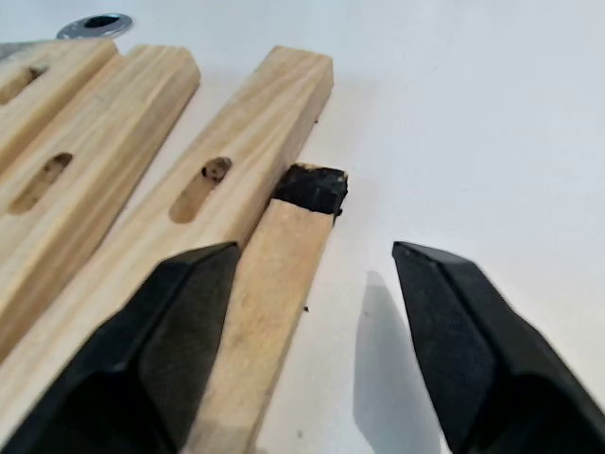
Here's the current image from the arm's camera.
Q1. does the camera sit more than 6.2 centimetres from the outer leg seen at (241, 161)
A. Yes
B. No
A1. A

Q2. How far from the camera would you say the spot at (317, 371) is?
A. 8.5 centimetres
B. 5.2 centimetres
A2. A

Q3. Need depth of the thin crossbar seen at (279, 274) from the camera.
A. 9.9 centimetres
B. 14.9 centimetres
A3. A

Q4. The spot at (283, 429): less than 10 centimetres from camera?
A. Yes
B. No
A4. A

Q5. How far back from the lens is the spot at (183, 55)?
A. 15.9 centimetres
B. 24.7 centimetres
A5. A

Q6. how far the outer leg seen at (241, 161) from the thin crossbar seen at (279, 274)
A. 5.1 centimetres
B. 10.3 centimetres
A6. A

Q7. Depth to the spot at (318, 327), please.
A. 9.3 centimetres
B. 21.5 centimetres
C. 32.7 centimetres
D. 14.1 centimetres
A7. A

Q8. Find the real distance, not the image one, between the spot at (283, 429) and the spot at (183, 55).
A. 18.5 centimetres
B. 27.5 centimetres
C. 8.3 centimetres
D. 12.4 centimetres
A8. A

